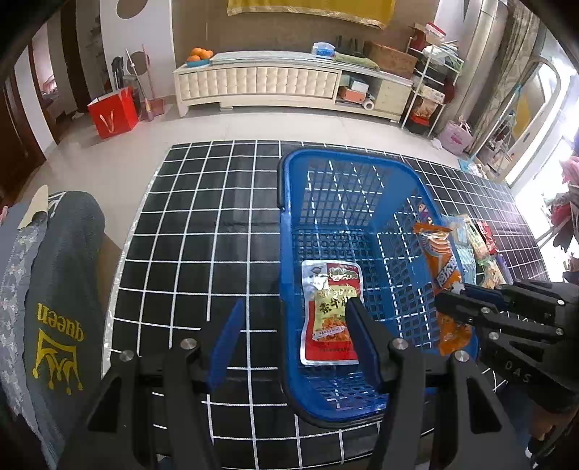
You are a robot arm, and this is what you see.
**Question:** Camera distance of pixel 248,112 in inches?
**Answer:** 52.7 inches.

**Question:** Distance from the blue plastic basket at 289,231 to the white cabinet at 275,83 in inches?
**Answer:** 57.7 inches.

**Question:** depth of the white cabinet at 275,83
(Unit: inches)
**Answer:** 47.0 inches.

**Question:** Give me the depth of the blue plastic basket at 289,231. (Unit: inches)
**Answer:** 6.9 inches.

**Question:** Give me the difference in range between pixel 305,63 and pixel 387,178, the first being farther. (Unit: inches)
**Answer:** 31.7 inches.

